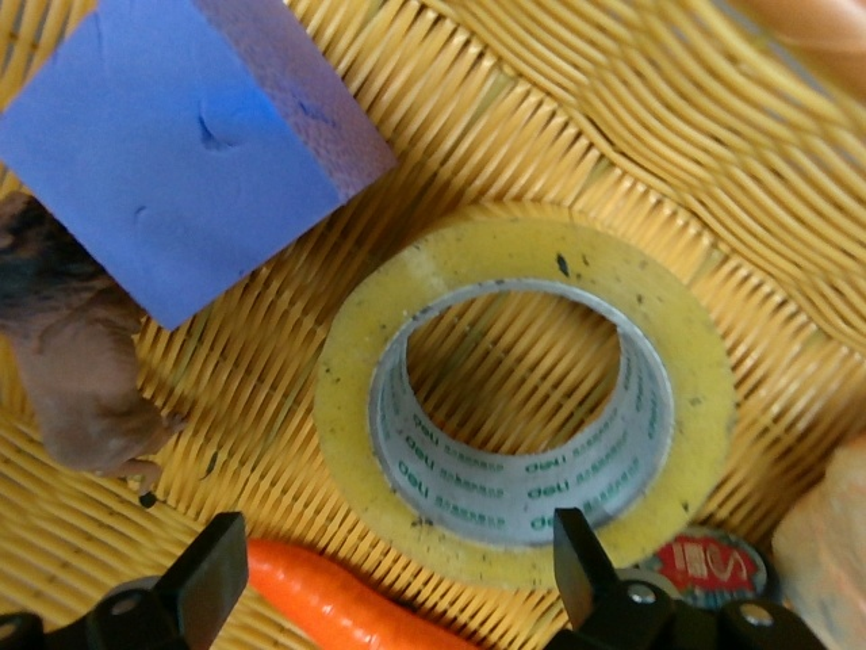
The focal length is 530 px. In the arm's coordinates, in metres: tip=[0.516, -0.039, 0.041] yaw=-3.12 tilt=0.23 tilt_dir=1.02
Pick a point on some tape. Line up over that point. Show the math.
Tape: at (467, 511)
Spot straight below the gripper: (401, 517)
Error right in the picture ≈ 0.020 m
Error up in the picture ≈ 0.001 m
Picture right, in the arm's axes = (cos(yaw), sin(yaw)) = (cos(-3.12), sin(-3.12)) = (-1.000, -0.022)
Picture up, in the arm's axes = (-sin(yaw), cos(yaw)) = (0.022, -1.000)
Move = error right × picture right + error up × picture up = 0.020 × (-1.000, -0.022) + 0.001 × (0.022, -1.000) = (-0.020, -0.001) m
Goal = tip + move = (0.516, -0.039) + (-0.020, -0.001) = (0.496, -0.040) m
Distance to move = √((-0.020)² + (-0.001)²) = 0.02002 m
Lined up before moving (within 0.02 m)? 0.02002 ≥ 0.02, so no
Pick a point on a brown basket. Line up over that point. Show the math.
Brown basket: at (656, 118)
Spot straight below the gripper: (401, 517)
Error right in the picture ≈ 0.068 m
Error up in the picture ≈ 0.116 m
Picture right, in the arm's axes = (cos(yaw), sin(yaw)) = (cos(-3.12), sin(-3.12)) = (-1.000, -0.022)
Picture up, in the arm's axes = (-sin(yaw), cos(yaw)) = (0.022, -1.000)
Move = error right × picture right + error up × picture up = 0.068 × (-1.000, -0.022) + 0.116 × (0.022, -1.000) = (-0.065, -0.117) m
Goal = tip + move = (0.516, -0.039) + (-0.065, -0.117) = (0.451, -0.156) m
Distance to move = √((-0.065)² + (-0.117)²) = 0.134 m
Lined up before moving (within 0.02 m)? 0.134 ≥ 0.02, so no
